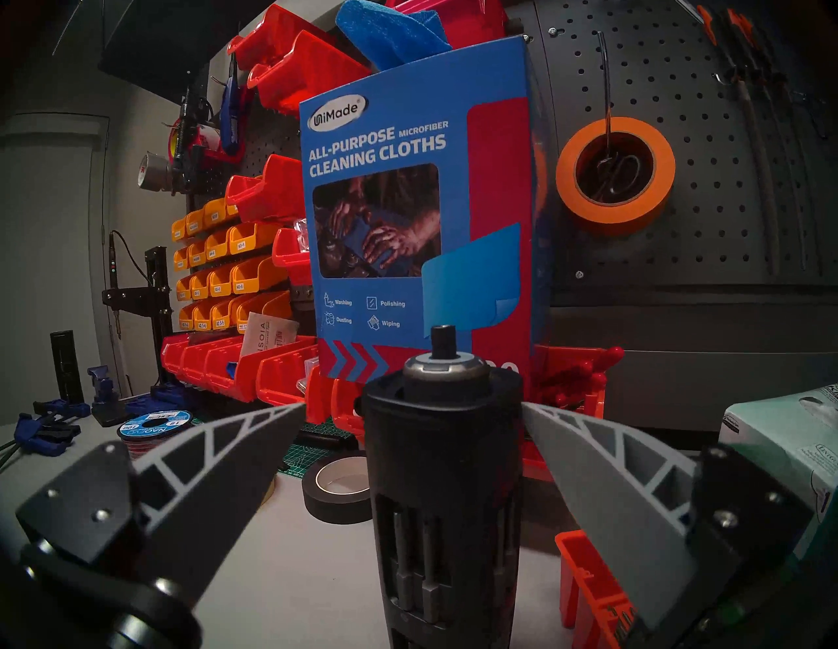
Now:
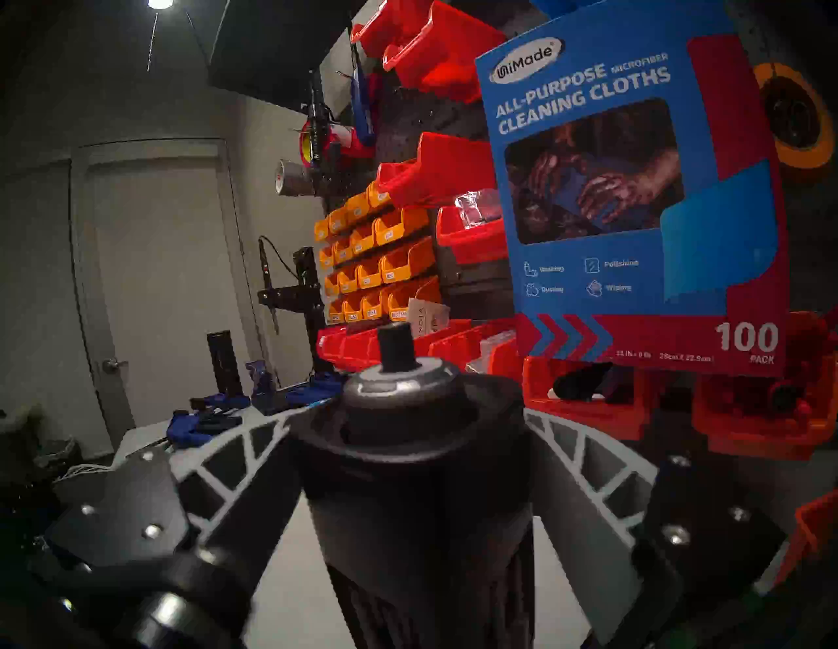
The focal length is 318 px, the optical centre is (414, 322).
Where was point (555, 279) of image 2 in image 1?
[345, 311]
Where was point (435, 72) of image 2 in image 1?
[292, 97]
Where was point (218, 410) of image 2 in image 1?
[58, 417]
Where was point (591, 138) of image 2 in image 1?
[377, 191]
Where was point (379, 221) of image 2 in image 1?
[234, 230]
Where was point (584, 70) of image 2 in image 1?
[378, 131]
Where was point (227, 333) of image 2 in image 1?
[70, 333]
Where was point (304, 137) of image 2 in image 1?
[174, 133]
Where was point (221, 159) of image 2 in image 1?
[100, 138]
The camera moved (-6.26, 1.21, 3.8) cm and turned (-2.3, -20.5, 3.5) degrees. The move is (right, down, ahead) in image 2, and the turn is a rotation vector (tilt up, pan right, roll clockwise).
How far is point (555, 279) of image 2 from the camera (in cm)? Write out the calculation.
Match in image 1: (345, 311)
Lens distortion: small
With the camera's turn undone = (345, 311) rotated by (2.3, 20.5, -3.5) degrees = (459, 299)
Disparity in x = 459 - 555 = -96 px
Pixels from centre = 459 - 414 = 45 px
Depth = (focal length * move right - pixels from centre * move ahead) / disparity = (318 * (-6.26) - 45 * 3.8) / (-96) = (-1990.68 - 171) / (-96) = -2161.68 / (-96) = 22.5 cm
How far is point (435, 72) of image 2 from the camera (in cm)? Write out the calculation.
Match in image 1: (292, 97)
Lens distortion: too large to triangulate
Depth: about 37.3 cm
